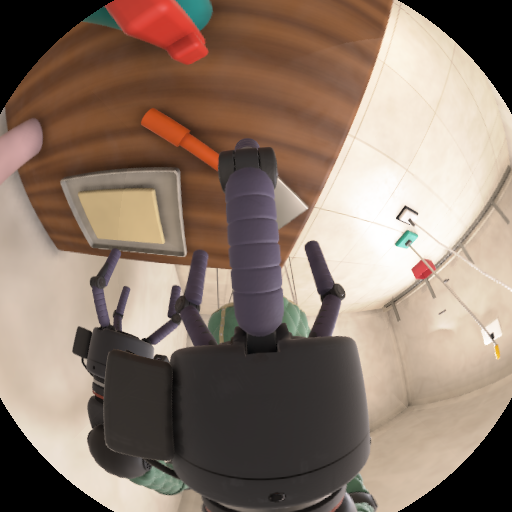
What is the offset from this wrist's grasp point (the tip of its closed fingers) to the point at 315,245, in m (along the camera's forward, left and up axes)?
(0.012, -0.052, -0.015)

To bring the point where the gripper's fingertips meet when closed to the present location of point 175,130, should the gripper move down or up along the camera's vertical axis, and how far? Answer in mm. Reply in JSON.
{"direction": "up", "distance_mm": 97}

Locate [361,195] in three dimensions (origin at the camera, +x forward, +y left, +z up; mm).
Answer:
(1108, -793, 455)

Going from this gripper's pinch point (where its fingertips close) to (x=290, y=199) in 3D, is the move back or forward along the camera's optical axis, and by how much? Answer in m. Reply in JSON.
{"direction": "forward", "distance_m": 0.088}

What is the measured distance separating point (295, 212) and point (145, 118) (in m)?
0.22

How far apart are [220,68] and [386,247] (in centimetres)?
213.7

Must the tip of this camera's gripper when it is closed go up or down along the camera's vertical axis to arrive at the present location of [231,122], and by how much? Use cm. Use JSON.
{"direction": "up", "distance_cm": 11.4}

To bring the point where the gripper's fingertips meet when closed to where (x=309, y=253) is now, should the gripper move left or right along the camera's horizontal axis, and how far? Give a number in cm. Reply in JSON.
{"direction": "right", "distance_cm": 4.6}

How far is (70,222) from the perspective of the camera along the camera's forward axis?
8.04 inches

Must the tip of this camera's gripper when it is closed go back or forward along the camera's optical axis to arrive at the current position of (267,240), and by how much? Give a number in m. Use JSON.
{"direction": "back", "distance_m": 0.089}

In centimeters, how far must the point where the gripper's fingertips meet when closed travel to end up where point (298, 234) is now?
16.8

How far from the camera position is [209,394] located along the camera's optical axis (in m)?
0.03

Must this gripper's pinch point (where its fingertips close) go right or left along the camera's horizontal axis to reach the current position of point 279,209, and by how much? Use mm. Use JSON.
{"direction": "right", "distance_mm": 33}

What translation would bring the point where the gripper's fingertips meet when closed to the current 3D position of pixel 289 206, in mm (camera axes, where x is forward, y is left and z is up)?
(97, -47, 42)

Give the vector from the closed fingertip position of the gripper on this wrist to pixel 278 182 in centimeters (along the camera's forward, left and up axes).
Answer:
(6.9, -2.9, 6.5)

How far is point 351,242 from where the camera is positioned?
151.9 centimetres

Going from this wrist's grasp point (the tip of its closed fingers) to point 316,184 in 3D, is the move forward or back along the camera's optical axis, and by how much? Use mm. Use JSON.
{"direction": "forward", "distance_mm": 79}

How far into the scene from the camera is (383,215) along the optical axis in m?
1.25

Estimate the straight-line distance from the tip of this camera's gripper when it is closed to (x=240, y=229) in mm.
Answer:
91
